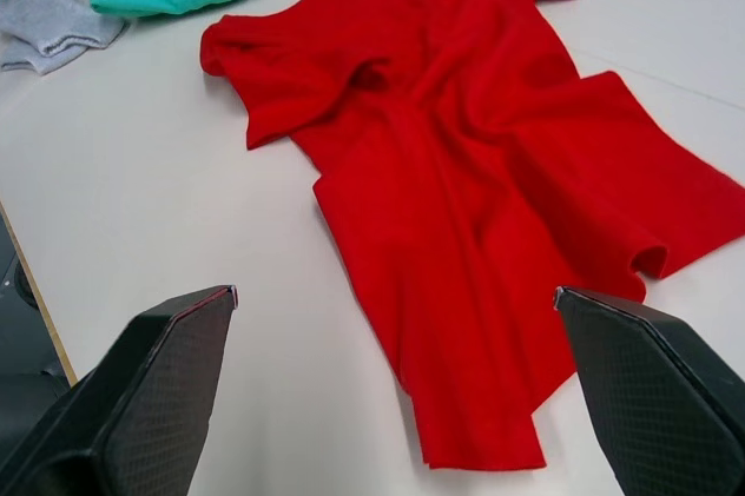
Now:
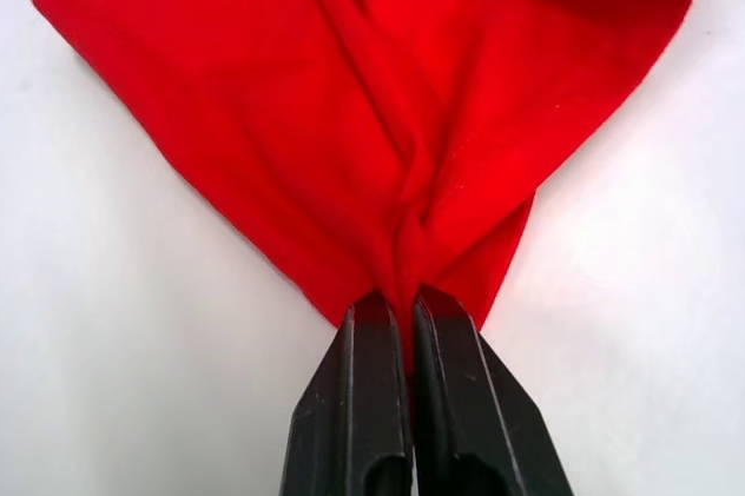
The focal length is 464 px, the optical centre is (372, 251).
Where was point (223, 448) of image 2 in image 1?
[334, 427]
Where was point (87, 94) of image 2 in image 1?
[303, 216]
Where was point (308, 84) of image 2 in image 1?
[430, 252]
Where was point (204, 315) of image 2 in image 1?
[340, 356]
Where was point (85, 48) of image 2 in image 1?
[316, 196]
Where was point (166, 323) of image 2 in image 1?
[317, 354]
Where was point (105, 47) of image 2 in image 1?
[326, 199]
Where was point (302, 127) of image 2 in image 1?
[421, 275]
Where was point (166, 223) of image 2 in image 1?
[330, 301]
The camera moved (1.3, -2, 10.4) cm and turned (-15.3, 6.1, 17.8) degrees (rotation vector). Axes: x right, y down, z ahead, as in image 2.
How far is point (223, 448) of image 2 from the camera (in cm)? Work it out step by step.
In image 1: (334, 427)
Lens distortion: small
Corrected for the turn = (334, 427) rotated by (15.3, -6.1, -17.8) degrees = (323, 308)
Disparity in y = 308 - 448 = -140 px
Pixels from centre = 308 - 251 = 57 px
Depth = (focal length * move down - pixels from centre * move ahead) / disparity = (464 * (-2) - 57 * 10.4) / (-140) = (-928 - 592.8) / (-140) = -1520.8 / (-140) = 10.9 cm
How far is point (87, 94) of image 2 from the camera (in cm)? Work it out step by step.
In image 1: (303, 216)
Lens distortion: small
Corrected for the turn = (303, 216) rotated by (15.3, -6.1, -17.8) degrees = (219, 119)
Disparity in x = 219 - 87 = 132 px
Pixels from centre = 219 - 372 = -153 px
Depth = (focal length * move right - pixels from centre * move ahead) / disparity = (464 * 1.3 - (-153) * 10.4) / 132 = (603.2 - (-1591.2)) / 132 = 2194.4 / 132 = 16.6 cm
